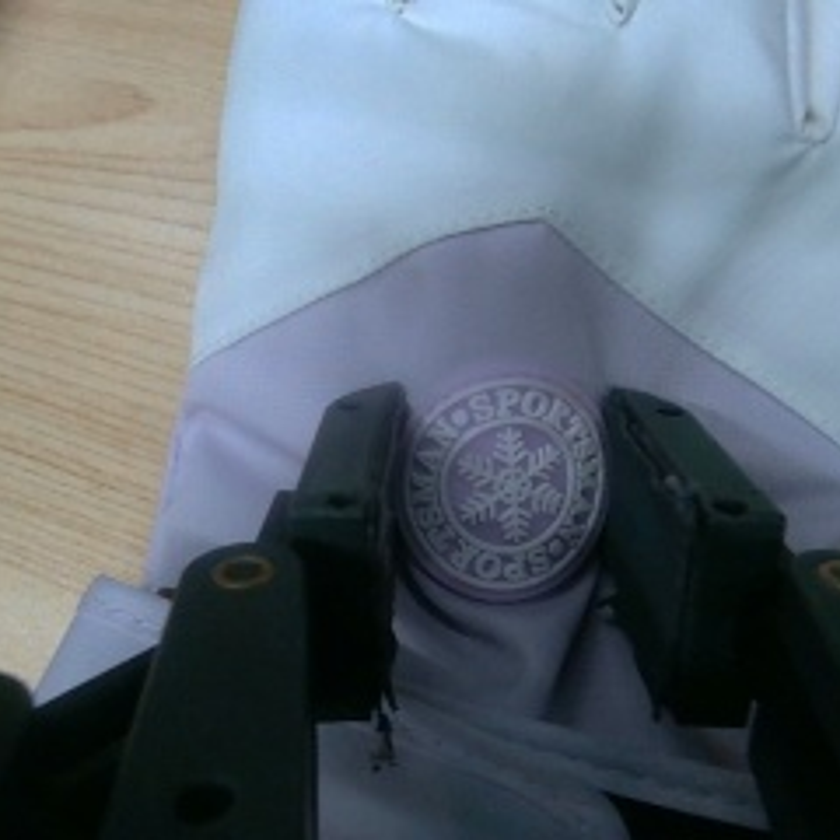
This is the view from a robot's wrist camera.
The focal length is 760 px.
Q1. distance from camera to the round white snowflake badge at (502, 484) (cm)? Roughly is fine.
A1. About 9 cm.

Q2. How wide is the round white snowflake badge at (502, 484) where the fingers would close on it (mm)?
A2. About 23 mm.

